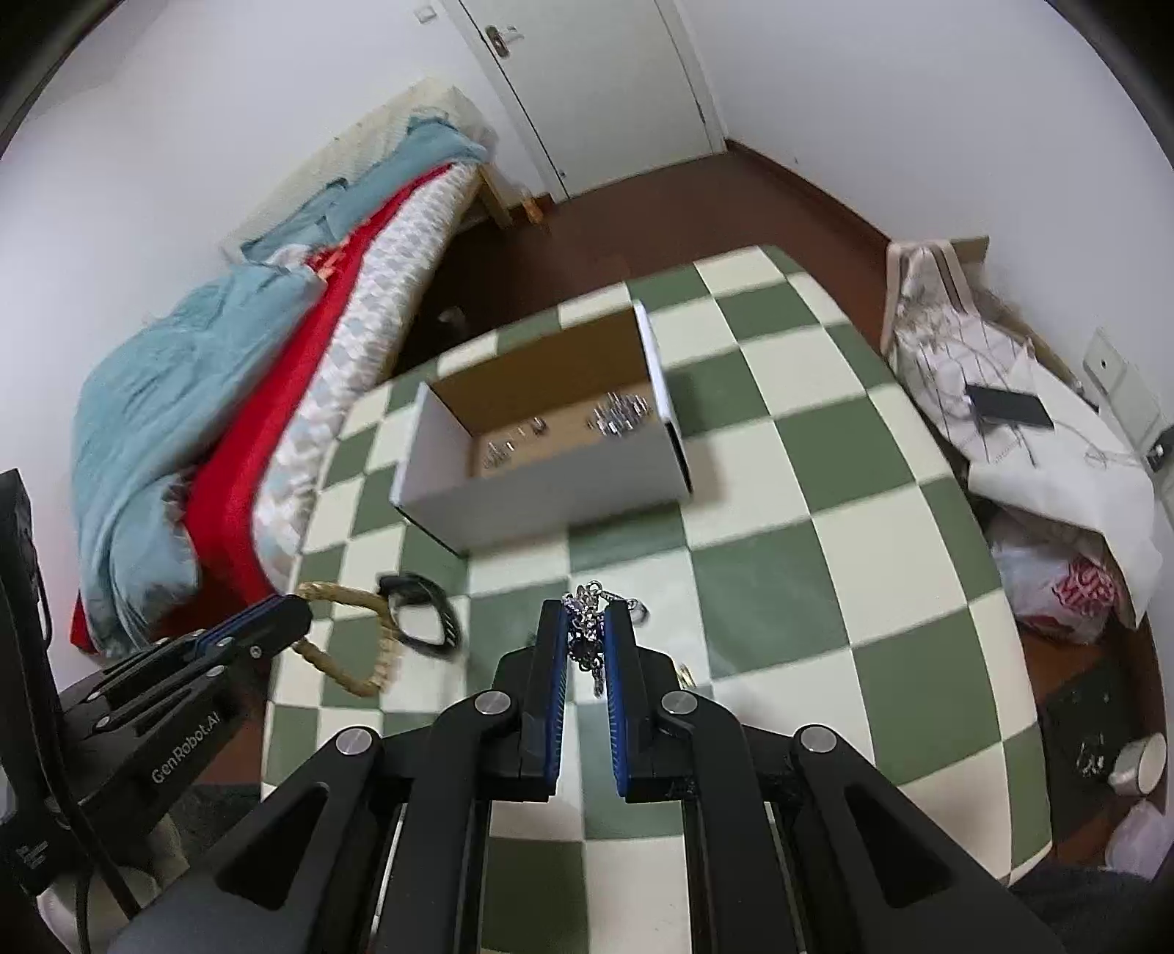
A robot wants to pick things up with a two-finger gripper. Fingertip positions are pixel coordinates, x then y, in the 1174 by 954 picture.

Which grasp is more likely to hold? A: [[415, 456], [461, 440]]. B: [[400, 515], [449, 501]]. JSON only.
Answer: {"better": "A", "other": "off_balance"}

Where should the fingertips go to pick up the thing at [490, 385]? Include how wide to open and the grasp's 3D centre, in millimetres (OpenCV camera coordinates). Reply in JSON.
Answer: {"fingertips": [[633, 395], [696, 385]], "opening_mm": 41, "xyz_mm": [50, -68, 276]}

